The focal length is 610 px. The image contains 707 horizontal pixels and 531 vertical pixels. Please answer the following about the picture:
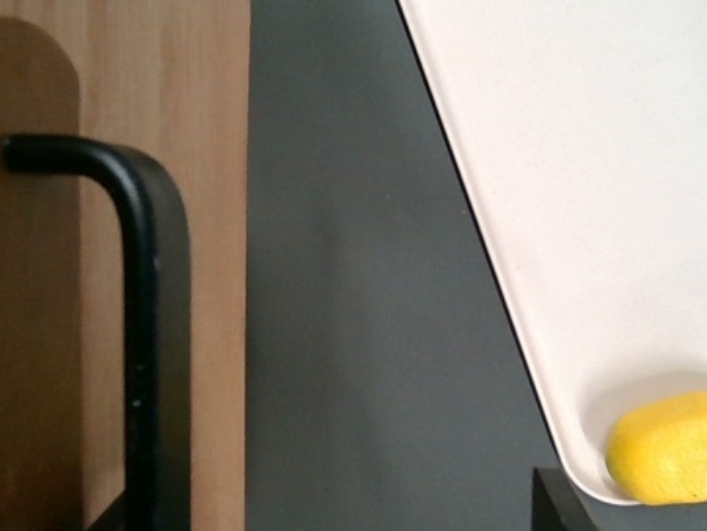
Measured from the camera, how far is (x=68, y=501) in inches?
5.30

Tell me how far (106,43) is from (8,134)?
0.043 metres

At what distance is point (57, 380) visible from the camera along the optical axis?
0.436ft

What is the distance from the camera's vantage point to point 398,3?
1.191ft

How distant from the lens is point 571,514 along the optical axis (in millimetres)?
112

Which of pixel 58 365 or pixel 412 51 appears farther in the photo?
pixel 412 51

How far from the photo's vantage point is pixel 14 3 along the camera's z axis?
0.125 meters

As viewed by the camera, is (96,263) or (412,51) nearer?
(96,263)

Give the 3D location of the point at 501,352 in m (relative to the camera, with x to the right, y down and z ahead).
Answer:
(0.090, 0.053, 0.363)

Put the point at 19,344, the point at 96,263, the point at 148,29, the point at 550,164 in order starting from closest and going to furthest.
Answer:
the point at 19,344 → the point at 96,263 → the point at 148,29 → the point at 550,164

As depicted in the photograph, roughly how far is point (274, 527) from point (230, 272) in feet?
0.901

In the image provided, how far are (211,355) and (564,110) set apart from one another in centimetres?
24.8

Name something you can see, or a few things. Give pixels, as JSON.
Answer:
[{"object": "thin black wire bar handle", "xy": [156, 366]}]

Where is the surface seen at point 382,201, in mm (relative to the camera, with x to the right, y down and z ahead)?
(19, -39, 377)

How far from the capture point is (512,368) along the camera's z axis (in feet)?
1.187

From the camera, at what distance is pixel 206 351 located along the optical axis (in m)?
0.194

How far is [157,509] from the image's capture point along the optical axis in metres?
0.102
